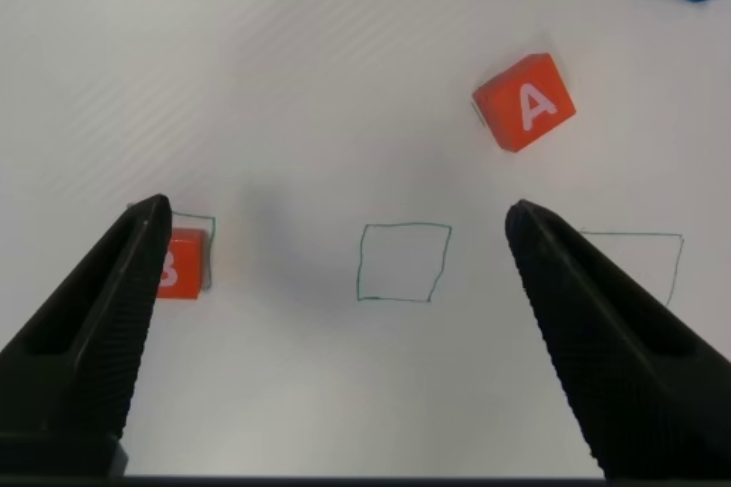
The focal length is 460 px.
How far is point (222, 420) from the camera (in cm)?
24.3
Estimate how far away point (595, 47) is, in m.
0.198
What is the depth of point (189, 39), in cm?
18.6
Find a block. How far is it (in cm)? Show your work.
Pixel: (524, 102)
Endpoints: (505, 71), (545, 132)
Size in pixels = sqrt((545 - 505)^2 + (132 - 71)^2) = 73 px
True size ≈ 3.0 cm
Distance = focal length * true size / size in pixels = 460 * 3.0 / 73 = 18.9 cm
